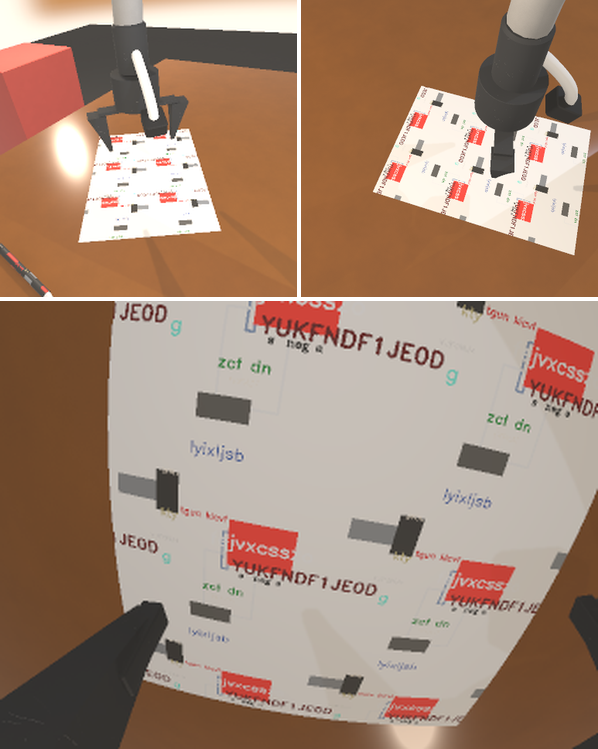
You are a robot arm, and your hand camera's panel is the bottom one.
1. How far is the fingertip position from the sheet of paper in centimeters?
7.7 cm
